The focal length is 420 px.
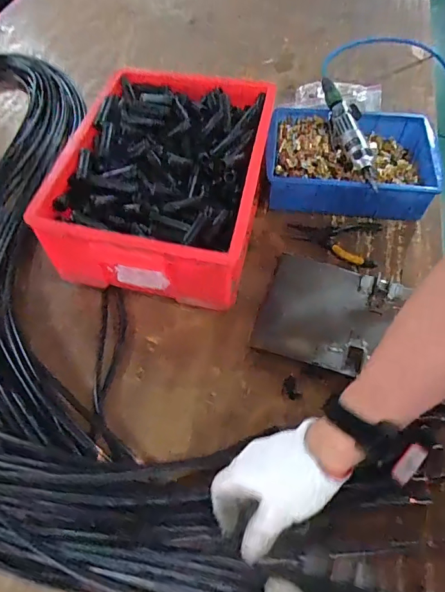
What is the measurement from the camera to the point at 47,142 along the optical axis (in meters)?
0.882

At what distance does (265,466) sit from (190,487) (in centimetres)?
13.4

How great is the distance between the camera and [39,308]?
25.96 inches

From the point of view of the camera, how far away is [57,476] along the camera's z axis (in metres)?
0.505

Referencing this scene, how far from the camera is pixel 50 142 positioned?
0.884 metres

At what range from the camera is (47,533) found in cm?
47.7

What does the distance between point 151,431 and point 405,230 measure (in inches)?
21.69

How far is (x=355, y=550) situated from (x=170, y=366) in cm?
33.0

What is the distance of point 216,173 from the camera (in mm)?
666

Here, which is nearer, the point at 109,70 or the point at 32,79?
the point at 32,79

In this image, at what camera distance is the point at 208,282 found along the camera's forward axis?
58.8 cm

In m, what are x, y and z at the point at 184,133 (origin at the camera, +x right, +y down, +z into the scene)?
(-0.065, -0.280, 0.717)

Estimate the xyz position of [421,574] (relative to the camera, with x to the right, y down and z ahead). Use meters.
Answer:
(0.222, 0.311, 0.465)

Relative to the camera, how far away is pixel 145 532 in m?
0.461

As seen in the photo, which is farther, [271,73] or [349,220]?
[271,73]

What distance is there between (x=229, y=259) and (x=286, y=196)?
0.254 m

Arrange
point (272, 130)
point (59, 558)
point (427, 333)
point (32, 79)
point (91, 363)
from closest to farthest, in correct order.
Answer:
point (427, 333), point (59, 558), point (91, 363), point (272, 130), point (32, 79)

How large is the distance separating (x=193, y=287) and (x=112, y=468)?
0.861ft

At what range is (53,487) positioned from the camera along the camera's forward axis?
0.498 metres

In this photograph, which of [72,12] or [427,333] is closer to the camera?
[427,333]

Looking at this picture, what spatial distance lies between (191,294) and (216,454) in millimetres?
235

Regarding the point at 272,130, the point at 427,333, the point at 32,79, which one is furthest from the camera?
the point at 32,79

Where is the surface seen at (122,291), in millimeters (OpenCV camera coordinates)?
(-162, -8, 673)
